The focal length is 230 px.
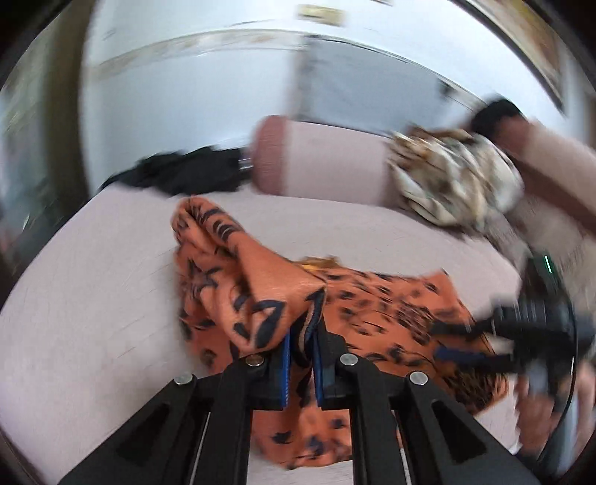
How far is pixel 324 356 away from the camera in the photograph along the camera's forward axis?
3.10 inches

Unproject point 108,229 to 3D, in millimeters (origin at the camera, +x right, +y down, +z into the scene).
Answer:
(-413, -56, 368)

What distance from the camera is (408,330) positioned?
9.90 inches

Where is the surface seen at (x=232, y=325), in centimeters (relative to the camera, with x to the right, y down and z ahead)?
(-2.7, 2.9, 8.9)

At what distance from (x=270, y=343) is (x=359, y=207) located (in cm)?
57.3

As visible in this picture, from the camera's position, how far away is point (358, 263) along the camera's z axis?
0.389 metres

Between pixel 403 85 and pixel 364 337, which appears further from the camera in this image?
pixel 403 85

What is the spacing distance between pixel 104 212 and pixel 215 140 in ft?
1.676

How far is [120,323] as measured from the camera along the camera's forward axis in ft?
0.710

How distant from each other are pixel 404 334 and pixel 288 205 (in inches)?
16.00

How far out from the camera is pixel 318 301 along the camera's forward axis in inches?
3.71

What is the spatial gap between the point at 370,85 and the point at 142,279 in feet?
2.777

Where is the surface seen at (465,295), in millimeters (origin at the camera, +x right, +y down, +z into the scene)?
(322, 79, 348)

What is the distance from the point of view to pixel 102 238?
1.122ft

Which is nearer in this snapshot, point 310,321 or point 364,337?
point 310,321

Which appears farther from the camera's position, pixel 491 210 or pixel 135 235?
pixel 491 210

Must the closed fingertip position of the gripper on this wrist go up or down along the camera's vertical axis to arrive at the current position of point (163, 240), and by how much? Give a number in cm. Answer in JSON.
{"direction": "up", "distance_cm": 6.1}

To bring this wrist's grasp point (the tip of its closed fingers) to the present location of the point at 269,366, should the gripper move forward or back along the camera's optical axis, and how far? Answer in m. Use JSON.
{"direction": "back", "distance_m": 0.056}

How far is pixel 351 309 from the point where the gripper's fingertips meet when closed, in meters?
0.148

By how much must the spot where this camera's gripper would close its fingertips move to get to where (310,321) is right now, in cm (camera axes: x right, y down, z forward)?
(0.5, -0.7, -3.7)

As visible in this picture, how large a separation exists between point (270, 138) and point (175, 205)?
1.061ft

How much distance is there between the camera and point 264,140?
0.593 m

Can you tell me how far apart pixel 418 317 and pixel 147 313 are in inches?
14.13

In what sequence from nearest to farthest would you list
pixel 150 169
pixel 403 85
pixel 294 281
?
1. pixel 294 281
2. pixel 150 169
3. pixel 403 85

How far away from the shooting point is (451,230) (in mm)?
578

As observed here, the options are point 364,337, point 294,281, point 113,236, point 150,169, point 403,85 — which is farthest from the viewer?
point 403,85

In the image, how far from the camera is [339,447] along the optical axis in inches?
5.15
